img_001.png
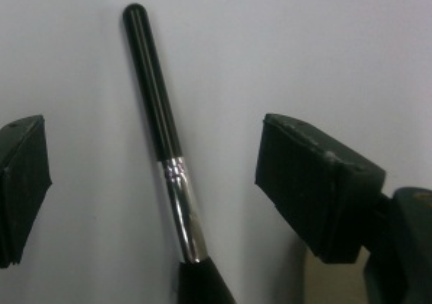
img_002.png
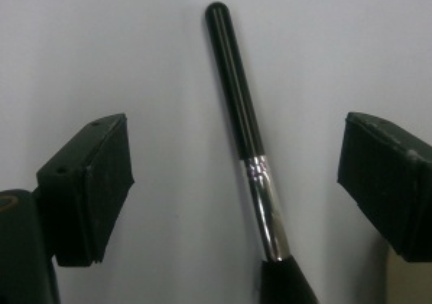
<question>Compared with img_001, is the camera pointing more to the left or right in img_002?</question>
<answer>left</answer>
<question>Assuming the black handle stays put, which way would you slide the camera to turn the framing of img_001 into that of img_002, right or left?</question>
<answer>left</answer>
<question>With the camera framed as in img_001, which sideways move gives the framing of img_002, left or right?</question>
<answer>left</answer>
